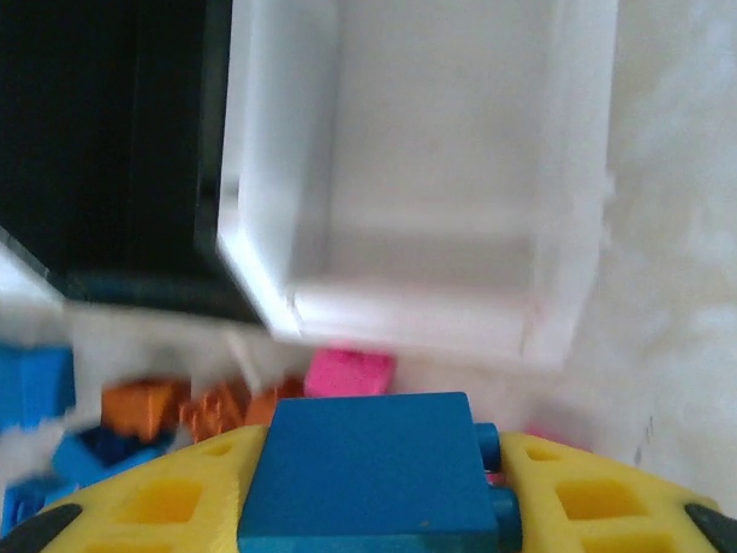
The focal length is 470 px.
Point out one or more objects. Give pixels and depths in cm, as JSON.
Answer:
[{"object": "blue brick", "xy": [368, 476], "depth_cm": 7.7}]

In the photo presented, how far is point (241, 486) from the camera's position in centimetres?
7.7

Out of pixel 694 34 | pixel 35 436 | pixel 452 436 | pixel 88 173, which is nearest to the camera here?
pixel 452 436

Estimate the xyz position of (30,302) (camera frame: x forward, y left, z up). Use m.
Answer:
(0.291, 0.210, -0.016)

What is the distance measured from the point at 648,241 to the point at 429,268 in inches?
3.65

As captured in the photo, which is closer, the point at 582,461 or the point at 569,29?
the point at 582,461

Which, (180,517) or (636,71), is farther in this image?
(636,71)

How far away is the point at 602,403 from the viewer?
0.202m

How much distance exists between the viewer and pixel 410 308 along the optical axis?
18.7 centimetres

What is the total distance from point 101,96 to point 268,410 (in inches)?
7.74

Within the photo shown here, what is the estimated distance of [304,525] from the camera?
70mm

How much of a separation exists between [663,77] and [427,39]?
0.101m

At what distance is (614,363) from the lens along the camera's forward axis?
20.1 cm

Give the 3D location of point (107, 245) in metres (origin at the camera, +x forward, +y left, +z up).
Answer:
(0.255, 0.142, 0.017)

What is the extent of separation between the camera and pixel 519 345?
7.32 inches

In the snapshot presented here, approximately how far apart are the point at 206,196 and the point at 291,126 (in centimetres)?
4.9

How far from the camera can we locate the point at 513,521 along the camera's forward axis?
0.242ft

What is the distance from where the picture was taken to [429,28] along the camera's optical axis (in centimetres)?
21.7
